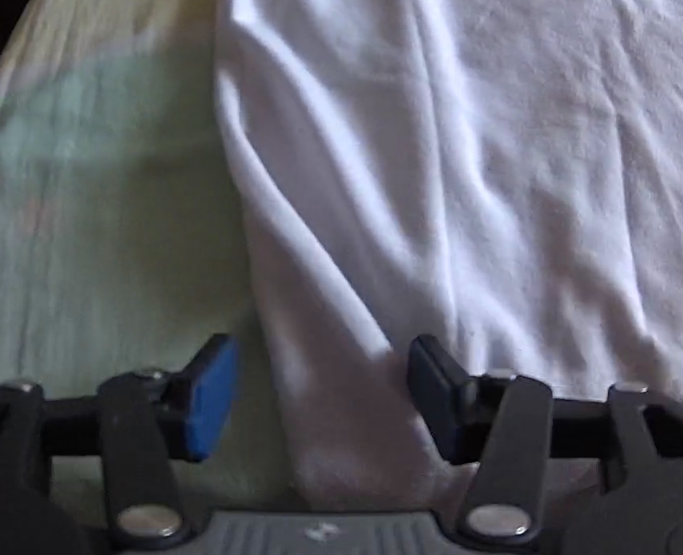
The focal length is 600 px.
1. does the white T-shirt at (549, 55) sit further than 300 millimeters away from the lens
No.
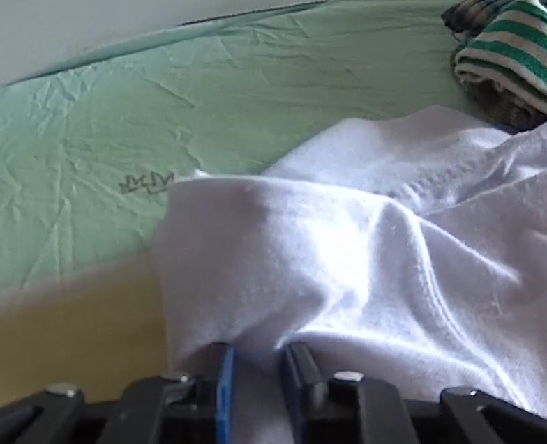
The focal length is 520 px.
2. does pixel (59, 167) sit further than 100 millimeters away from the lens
Yes.
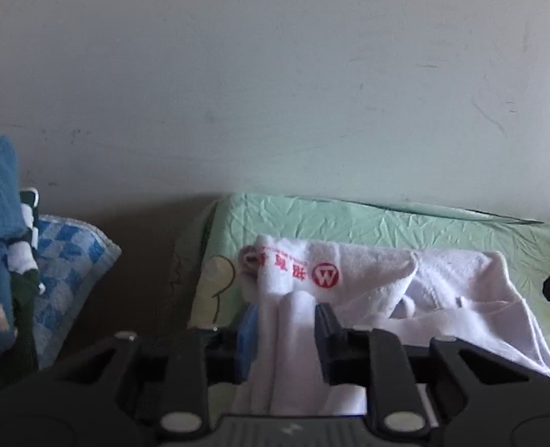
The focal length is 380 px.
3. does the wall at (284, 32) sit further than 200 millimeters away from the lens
Yes.
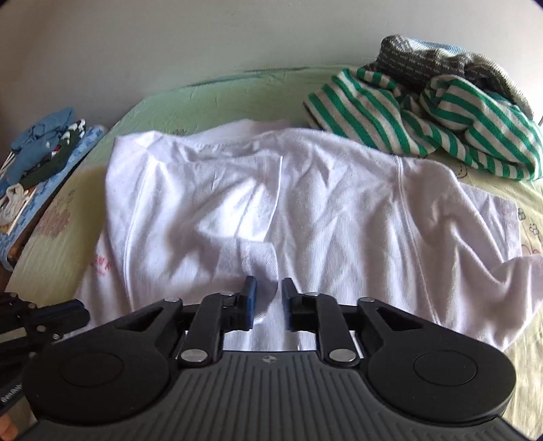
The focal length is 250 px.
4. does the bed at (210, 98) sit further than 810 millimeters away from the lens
No.
